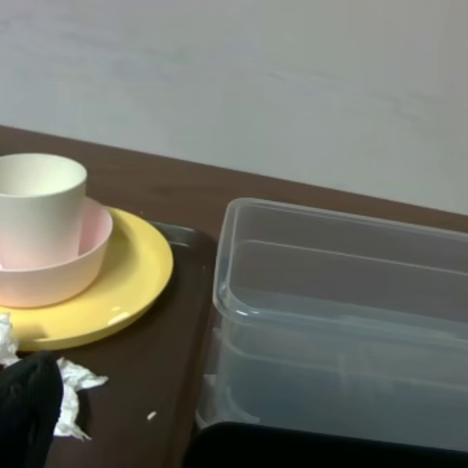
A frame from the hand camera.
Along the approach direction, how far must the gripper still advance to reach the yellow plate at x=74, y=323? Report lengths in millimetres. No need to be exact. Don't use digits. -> one hundred eighty millimetres
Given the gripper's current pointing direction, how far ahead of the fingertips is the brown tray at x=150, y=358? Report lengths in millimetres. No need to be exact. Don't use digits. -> one hundred sixty-one millimetres
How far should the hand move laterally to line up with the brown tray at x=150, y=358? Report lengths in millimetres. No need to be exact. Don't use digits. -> left by seventy-nine millimetres
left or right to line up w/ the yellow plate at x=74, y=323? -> left
